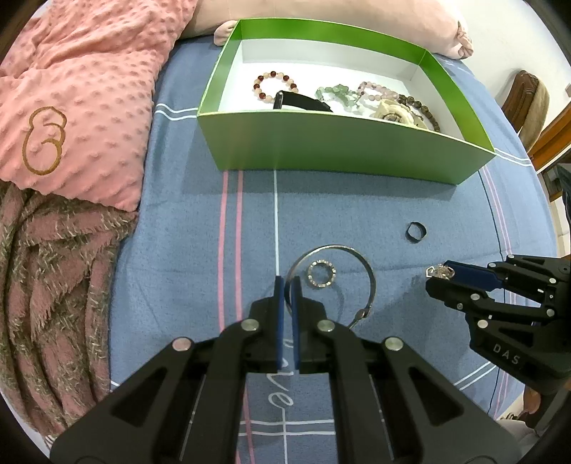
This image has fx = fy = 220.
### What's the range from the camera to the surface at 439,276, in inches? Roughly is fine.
6 inches

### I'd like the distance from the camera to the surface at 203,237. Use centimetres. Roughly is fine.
17 centimetres

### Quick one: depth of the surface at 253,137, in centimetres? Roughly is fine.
15 centimetres

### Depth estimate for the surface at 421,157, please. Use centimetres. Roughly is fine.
16 centimetres

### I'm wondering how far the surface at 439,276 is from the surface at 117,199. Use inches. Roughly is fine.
11 inches

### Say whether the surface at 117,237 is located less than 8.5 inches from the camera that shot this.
yes

